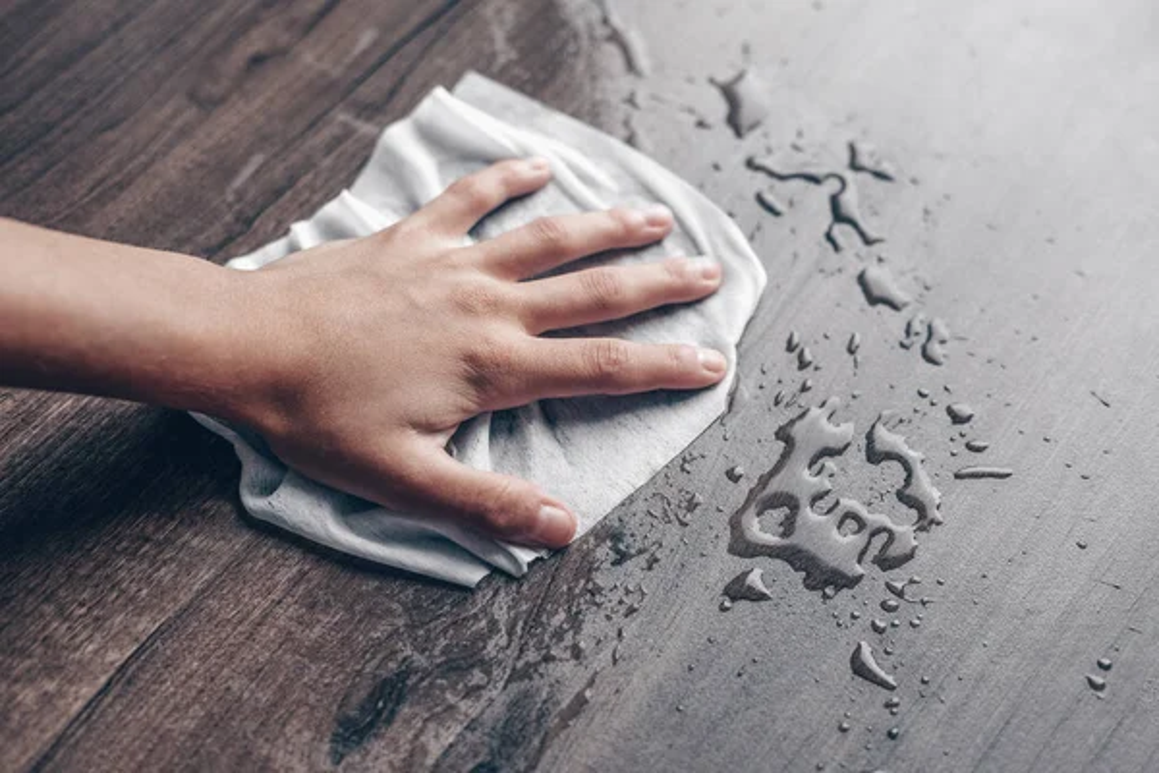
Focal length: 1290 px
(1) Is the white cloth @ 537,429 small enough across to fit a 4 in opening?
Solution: no
